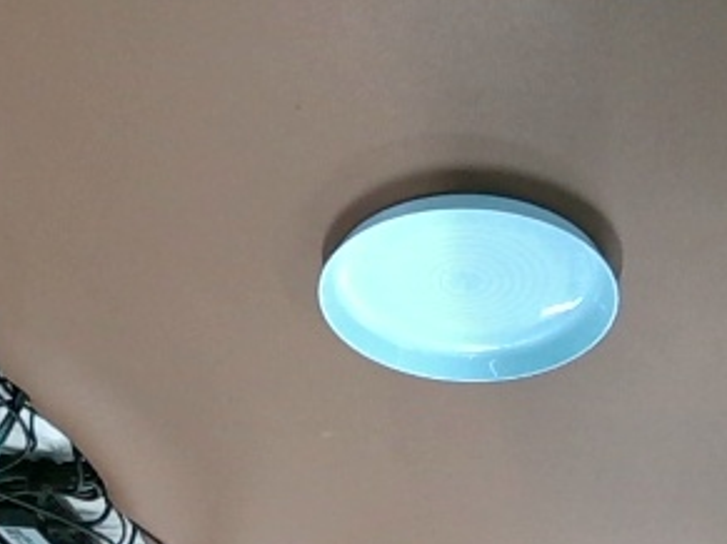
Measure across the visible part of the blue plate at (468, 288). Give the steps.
Physical size ≈ 18.3 cm
Opposite edges: (318, 289), (618, 289)
Apparent size = 618 - 318 = 300 px
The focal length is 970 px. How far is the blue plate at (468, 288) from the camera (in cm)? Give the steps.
Distance = focal length · physical size / apparent size = 970 · 18.3 / 300 = 59.2 cm
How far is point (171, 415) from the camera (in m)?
0.839
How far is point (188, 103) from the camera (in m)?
0.523
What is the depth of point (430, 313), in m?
0.640
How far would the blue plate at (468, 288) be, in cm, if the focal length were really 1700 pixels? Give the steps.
Distance = focal length · physical size / apparent size = 1700 · 18.3 / 300 = 103.7 cm
